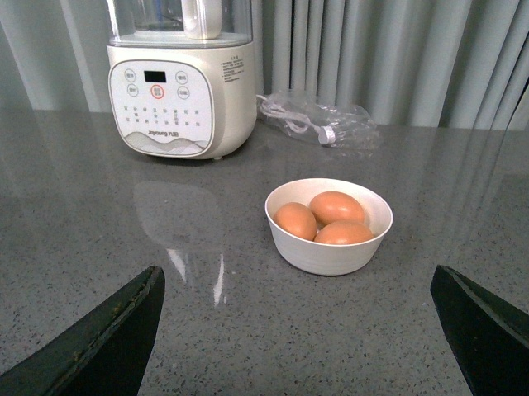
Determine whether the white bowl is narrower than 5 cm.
No.
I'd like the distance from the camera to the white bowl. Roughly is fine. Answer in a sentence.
I'd say 28 cm.
